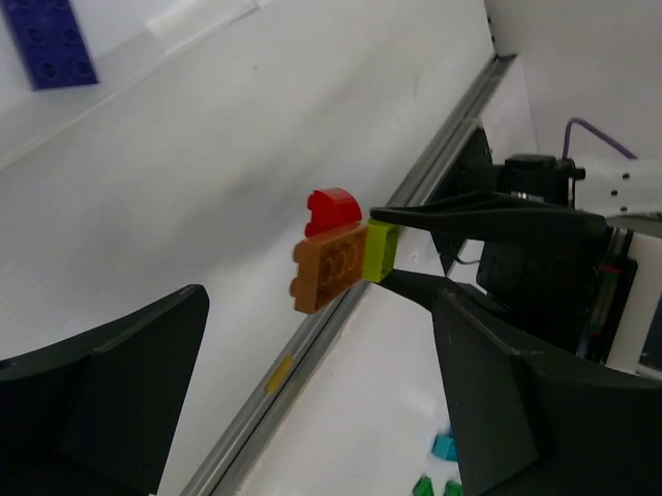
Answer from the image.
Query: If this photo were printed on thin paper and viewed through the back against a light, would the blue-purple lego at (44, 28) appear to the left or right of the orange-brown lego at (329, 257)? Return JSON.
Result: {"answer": "right"}
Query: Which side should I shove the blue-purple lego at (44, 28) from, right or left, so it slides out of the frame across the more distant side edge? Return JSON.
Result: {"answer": "left"}
